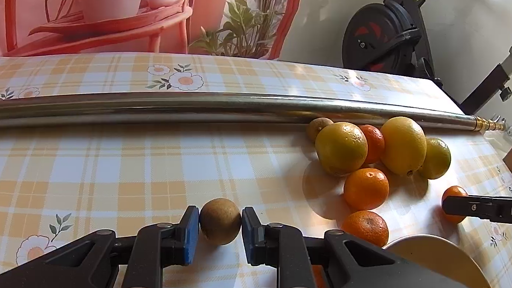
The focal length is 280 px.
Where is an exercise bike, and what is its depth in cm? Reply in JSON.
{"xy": [384, 38], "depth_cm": 100.3}
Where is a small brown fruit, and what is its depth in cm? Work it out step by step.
Position in the image: (218, 215)
Endpoints: (220, 198), (220, 245)
Apparent span = 245 − 198 = 47 px
True span ≈ 2.6 cm
Distance = focal length × true span ÷ apparent span = 280 × 2.6 ÷ 47 = 15.5 cm
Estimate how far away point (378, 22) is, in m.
1.02
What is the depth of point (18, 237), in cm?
14.3
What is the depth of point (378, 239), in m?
0.16
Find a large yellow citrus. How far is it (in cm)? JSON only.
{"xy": [341, 145], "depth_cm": 20.6}
